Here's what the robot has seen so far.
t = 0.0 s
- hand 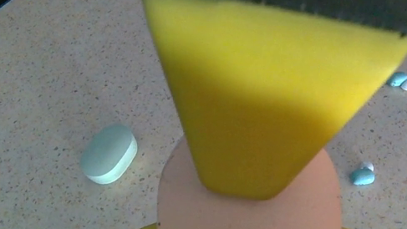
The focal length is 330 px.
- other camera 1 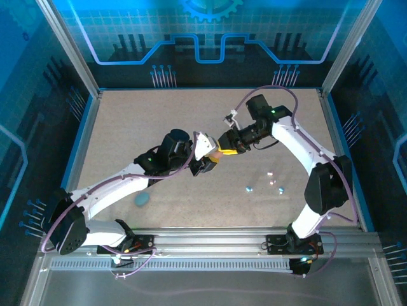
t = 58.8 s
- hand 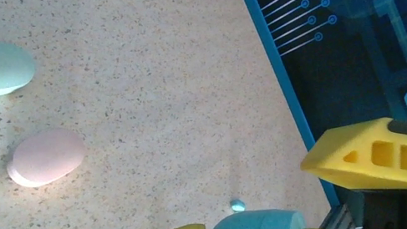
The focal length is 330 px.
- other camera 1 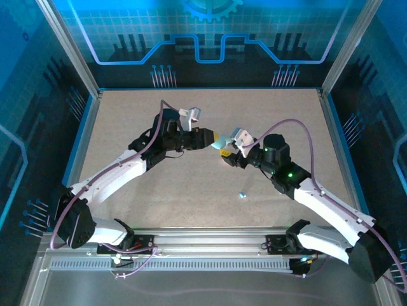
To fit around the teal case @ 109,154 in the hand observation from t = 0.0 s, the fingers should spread 2 inches.
